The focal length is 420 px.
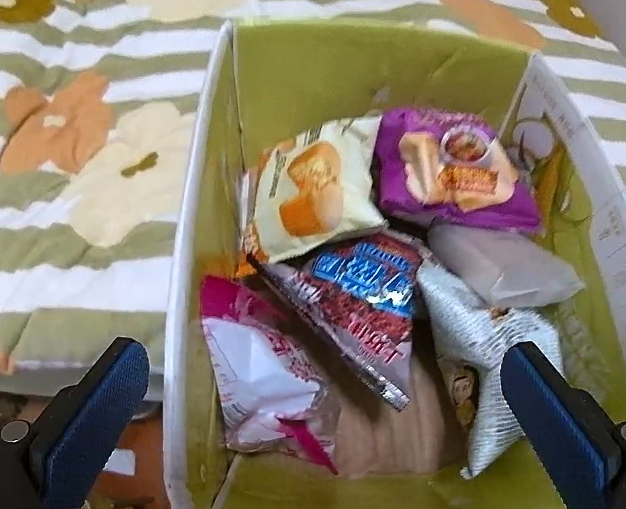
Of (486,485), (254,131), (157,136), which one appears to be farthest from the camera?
(157,136)

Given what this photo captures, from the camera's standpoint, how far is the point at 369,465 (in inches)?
9.54

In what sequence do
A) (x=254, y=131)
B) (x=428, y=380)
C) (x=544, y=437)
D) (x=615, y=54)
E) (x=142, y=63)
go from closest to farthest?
(x=544, y=437)
(x=428, y=380)
(x=254, y=131)
(x=142, y=63)
(x=615, y=54)

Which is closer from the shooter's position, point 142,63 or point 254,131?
point 254,131

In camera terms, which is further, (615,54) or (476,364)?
(615,54)

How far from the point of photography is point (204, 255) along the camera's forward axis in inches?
7.76

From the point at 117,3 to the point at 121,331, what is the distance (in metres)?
0.75

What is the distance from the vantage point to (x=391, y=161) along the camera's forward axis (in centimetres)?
28.1

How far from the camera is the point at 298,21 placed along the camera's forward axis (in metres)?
0.26

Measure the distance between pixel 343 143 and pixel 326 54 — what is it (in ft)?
0.24

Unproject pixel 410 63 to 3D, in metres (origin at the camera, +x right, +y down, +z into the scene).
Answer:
(0.075, -0.147, 0.297)

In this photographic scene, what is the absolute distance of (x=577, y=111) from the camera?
24.6 cm

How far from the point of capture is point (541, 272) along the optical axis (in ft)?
0.78

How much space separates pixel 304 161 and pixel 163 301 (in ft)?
0.93

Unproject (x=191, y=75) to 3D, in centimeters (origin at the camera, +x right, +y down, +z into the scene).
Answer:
(-21.4, -30.7, 66.3)

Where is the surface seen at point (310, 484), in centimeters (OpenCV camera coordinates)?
(-0.2, 13.3, 21.7)

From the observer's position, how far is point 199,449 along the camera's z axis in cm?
15.4

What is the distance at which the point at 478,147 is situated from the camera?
0.887ft

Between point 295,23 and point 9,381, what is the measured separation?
0.56 m

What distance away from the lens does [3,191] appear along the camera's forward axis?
52.4cm

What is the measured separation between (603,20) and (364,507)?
1.55m

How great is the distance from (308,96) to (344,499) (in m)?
0.28

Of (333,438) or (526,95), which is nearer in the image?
(333,438)
